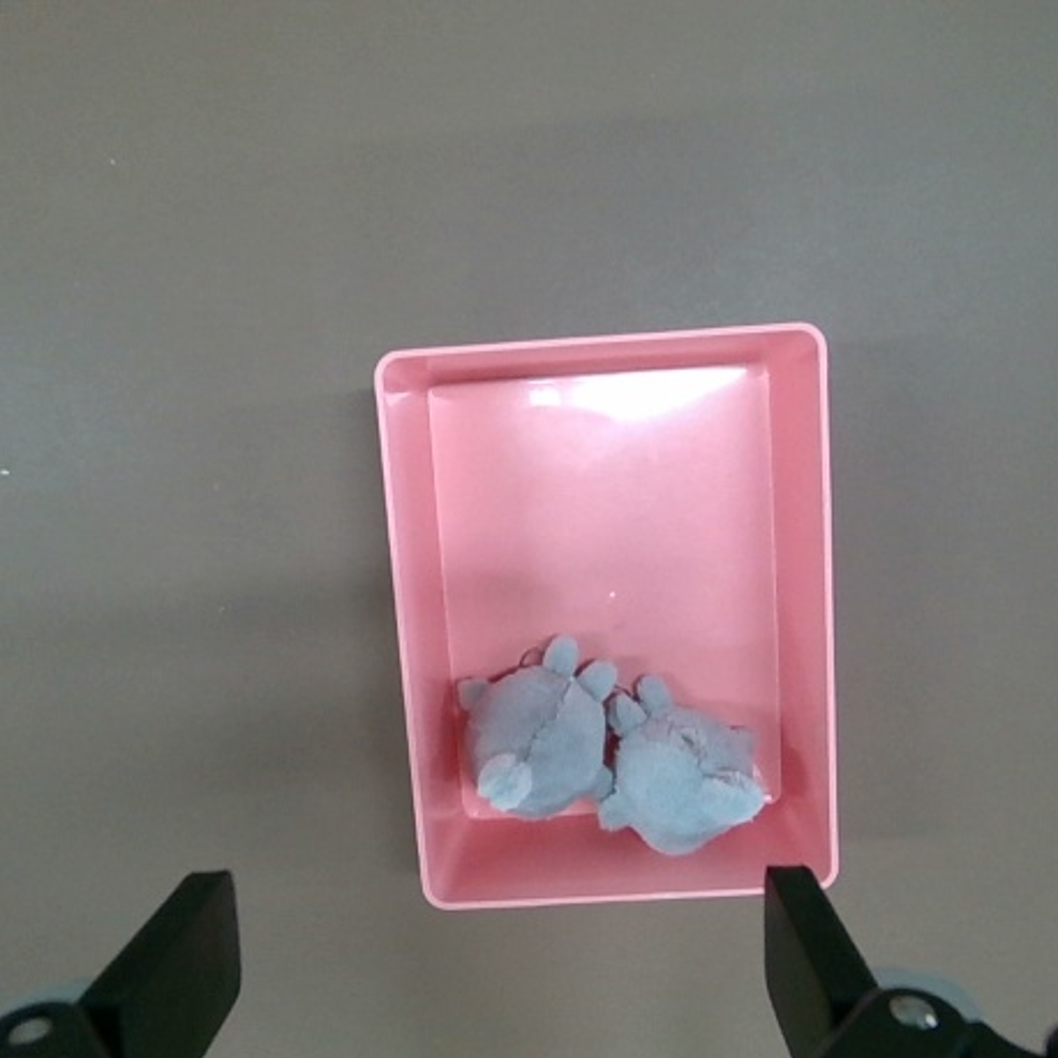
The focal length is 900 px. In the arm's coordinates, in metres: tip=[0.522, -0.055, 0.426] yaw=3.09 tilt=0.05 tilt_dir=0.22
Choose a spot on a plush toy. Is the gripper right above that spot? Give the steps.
Plush toy: pixel (537, 728)
Where the gripper would land: (571, 563)
Error right in the image ≈ -0.019 m
Error up in the image ≈ -0.091 m
Image right, in the arm's axes = (cos(yaw), sin(yaw)) = (cos(3.09), sin(3.09)) = (-0.999, 0.052)
Image up, in the arm's axes = (-sin(yaw), cos(yaw)) = (-0.052, -0.999)
Move = error right · image right + error up · image up = -0.019 · (-0.999, 0.052) + (-0.091) · (-0.052, -0.999) = (0.024, 0.090) m
Target = tip + move = (0.522, -0.055) + (0.024, 0.090) = (0.546, 0.035) m
Length of the move = √(0.024² + 0.090²) = 0.093 m
Lined up (within 0.02 m)? 0.093 ≥ 0.02, so no
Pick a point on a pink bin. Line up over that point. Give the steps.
Pink bin: pixel (624, 490)
Where the gripper would land: (571, 563)
Error right in the image ≈ 0.036 m
Error up in the image ≈ 0.048 m
Image right, in the arm's axes = (cos(yaw), sin(yaw)) = (cos(3.09), sin(3.09)) = (-0.999, 0.052)
Image up, in the arm's axes = (-sin(yaw), cos(yaw)) = (-0.052, -0.999)
Move = error right · image right + error up · image up = 0.036 · (-0.999, 0.052) + 0.048 · (-0.052, -0.999) = (-0.038, -0.046) m
Target = tip + move = (0.522, -0.055) + (-0.038, -0.046) = (0.484, -0.101) m
Length of the move = √((-0.038)² + (-0.046)²) = 0.060 m
Lined up before the move (within 0.02 m)? 0.060 ≥ 0.02, so no
